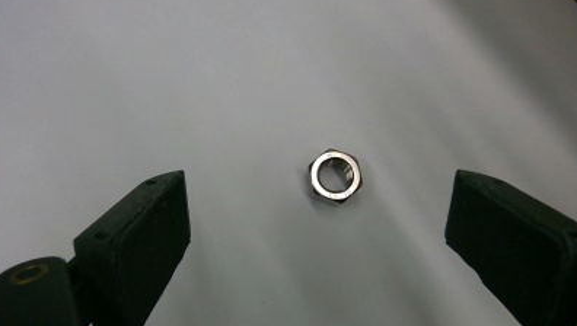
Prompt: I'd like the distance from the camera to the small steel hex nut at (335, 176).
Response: about 14.0 centimetres

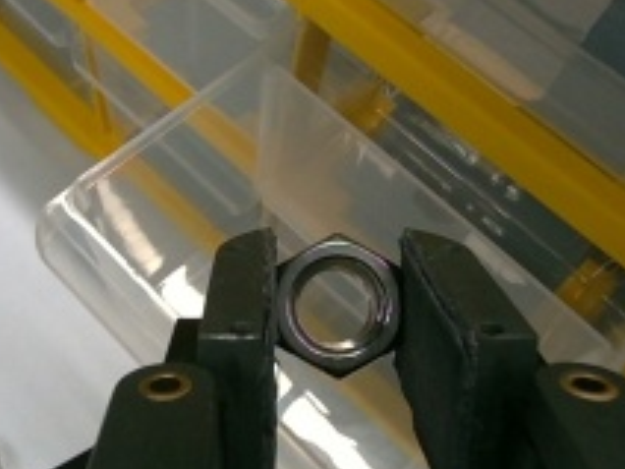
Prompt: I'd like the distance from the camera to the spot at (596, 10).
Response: about 12.8 centimetres

